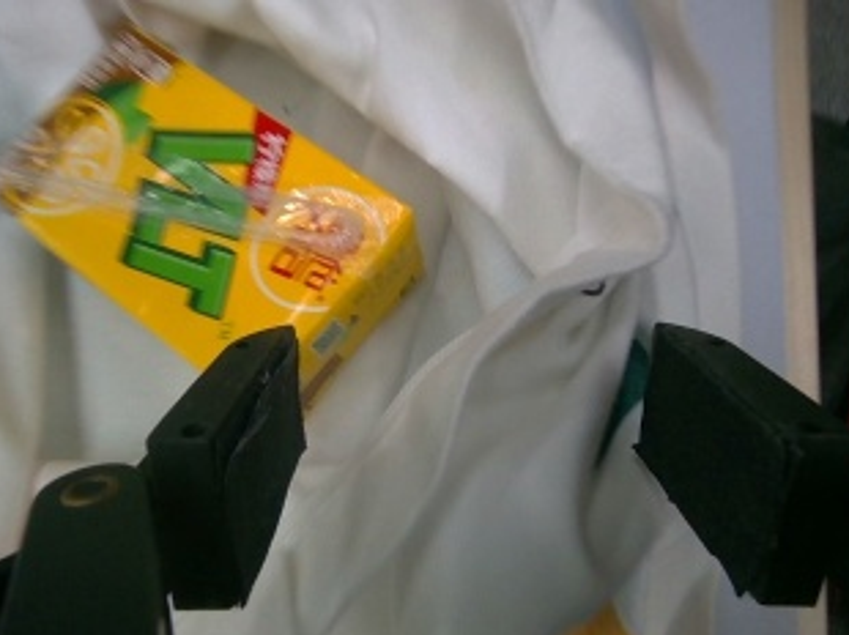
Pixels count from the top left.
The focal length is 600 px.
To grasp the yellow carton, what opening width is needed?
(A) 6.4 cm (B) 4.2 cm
A
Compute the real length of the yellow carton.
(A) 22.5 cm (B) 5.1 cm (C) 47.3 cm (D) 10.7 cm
D
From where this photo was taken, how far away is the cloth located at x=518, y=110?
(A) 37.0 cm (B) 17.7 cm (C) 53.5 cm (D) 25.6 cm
B
